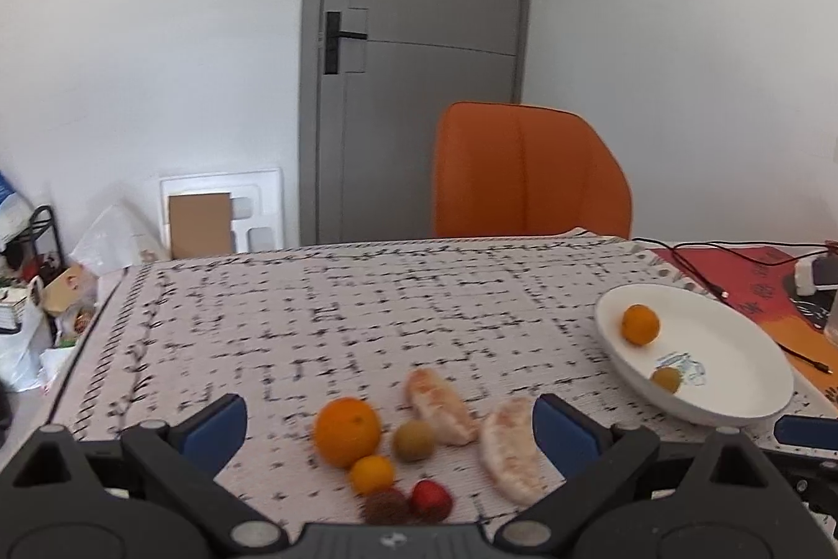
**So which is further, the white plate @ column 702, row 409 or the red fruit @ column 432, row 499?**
the white plate

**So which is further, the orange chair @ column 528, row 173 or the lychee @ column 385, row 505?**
the orange chair

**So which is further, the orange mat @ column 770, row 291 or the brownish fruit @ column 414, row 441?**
the orange mat

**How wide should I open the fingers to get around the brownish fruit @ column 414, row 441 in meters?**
0.027 metres

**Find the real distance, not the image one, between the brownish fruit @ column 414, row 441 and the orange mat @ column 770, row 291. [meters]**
0.644 metres

